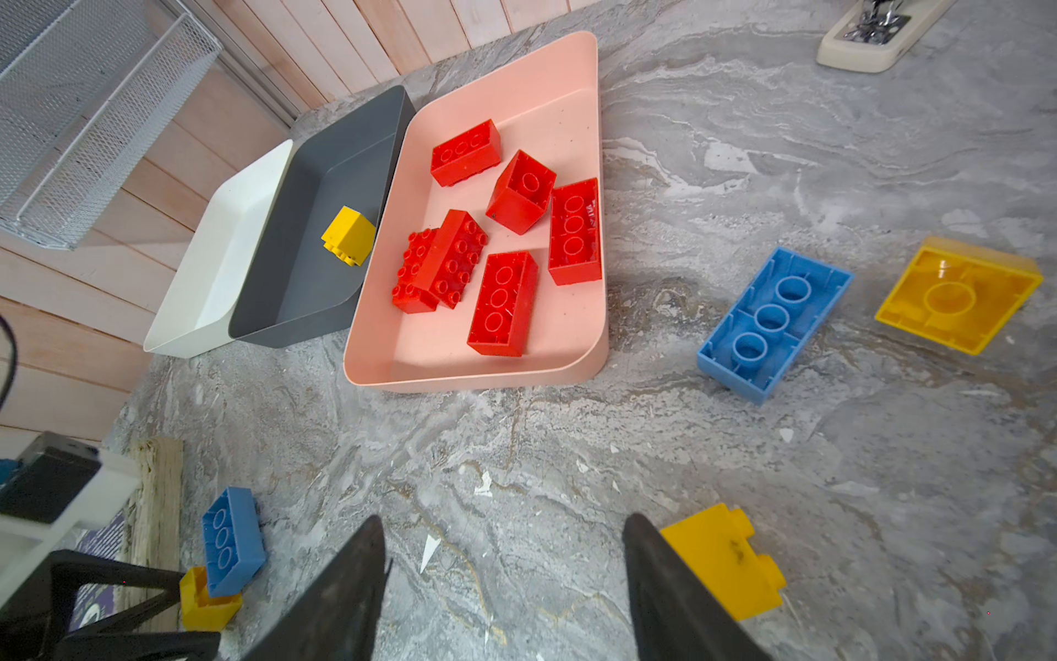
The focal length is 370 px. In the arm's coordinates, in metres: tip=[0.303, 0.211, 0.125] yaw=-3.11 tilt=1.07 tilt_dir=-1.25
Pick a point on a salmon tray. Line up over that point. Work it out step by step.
Salmon tray: at (486, 380)
Where the gripper would land: (605, 543)
Offset right in the image ≈ -0.050 m
Offset up in the image ≈ 0.078 m
Image right, in the arm's axes = (cos(yaw), sin(yaw)) = (cos(-3.11), sin(-3.11)) = (-1.000, -0.032)
Image up, in the arm's axes = (-sin(yaw), cos(yaw)) = (0.032, -1.000)
Move = offset right · image right + offset up · image up = -0.050 · (-1.000, -0.032) + 0.078 · (0.032, -1.000) = (0.052, -0.076) m
New position = tip + move = (0.303, 0.211) + (0.052, -0.076) = (0.355, 0.135) m
Distance to move = √(0.052² + (-0.076)²) = 0.092 m
Lined up to begin with (within 0.02 m)? 0.092 ≥ 0.02, so no
